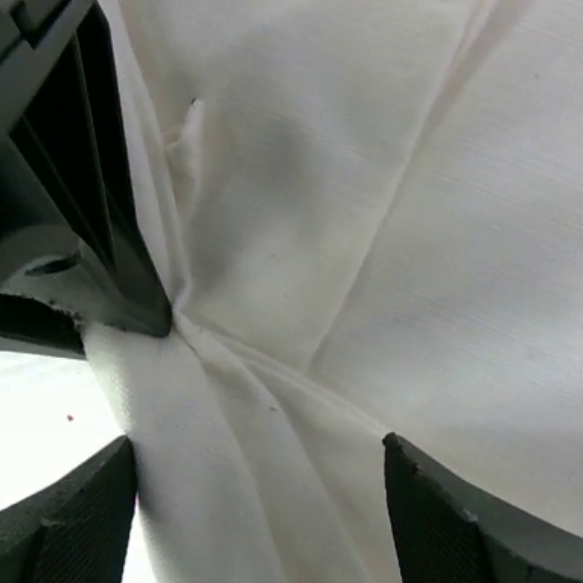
left/right distance from the fingertips to the cloth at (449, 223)
[inches] Just the number. Positive means right.
1.9

